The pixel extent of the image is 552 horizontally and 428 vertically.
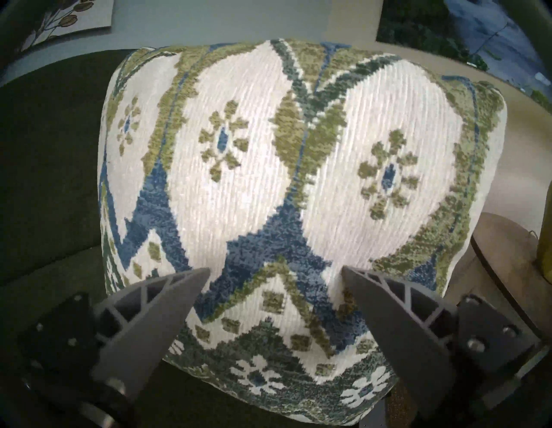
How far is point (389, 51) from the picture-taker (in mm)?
962

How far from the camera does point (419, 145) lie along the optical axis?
0.10m

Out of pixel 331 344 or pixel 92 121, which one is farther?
pixel 92 121

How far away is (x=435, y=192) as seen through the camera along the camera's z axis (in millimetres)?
98

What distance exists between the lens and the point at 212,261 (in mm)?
127

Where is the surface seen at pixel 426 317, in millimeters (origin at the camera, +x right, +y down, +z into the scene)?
(55, 37, 68)

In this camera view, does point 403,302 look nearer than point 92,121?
Yes

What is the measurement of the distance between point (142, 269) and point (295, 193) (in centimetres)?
13.2

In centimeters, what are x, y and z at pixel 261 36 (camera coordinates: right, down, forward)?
(-6.8, -87.4, 90.9)

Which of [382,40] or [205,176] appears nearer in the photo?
[205,176]

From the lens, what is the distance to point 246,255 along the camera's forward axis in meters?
0.12

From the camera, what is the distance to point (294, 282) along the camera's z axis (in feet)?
0.38

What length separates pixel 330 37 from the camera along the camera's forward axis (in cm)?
115.4

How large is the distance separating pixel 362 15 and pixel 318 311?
153.0cm

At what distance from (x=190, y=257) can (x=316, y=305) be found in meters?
0.08

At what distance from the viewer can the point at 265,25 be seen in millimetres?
886

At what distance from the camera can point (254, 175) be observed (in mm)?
113

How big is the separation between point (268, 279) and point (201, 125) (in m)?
0.10

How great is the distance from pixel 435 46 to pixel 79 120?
1413mm

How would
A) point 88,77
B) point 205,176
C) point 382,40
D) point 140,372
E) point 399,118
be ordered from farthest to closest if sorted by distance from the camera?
point 382,40
point 88,77
point 205,176
point 399,118
point 140,372

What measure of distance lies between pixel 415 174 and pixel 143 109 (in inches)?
6.93

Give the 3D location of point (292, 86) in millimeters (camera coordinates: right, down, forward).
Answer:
(9, -68, 106)

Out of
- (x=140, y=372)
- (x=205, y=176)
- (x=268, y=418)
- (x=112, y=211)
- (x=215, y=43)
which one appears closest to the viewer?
(x=140, y=372)
